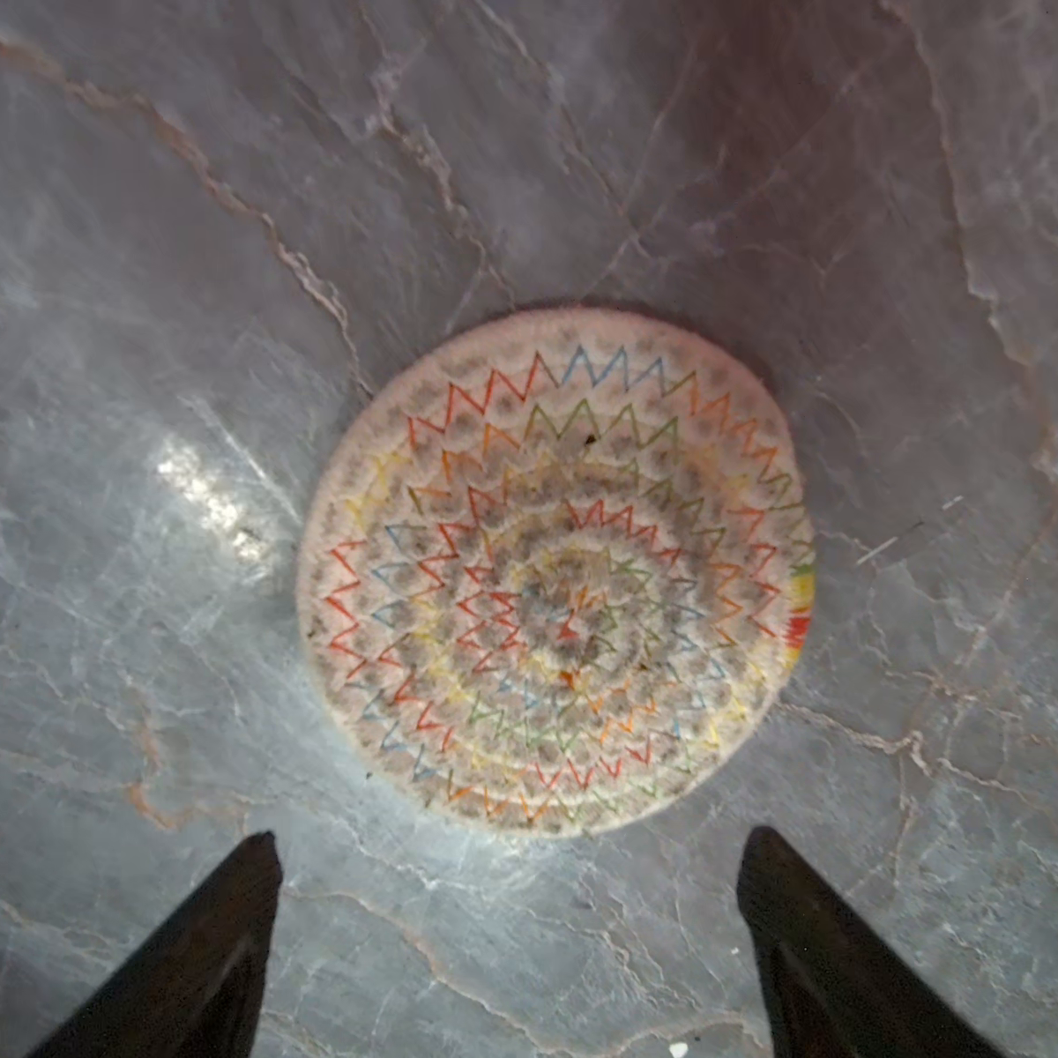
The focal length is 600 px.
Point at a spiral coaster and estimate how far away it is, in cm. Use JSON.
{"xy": [554, 572], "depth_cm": 11.8}
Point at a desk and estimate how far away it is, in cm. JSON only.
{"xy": [35, 459], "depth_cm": 10.7}
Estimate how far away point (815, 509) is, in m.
0.126
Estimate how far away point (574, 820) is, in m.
0.135
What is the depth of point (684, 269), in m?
0.108
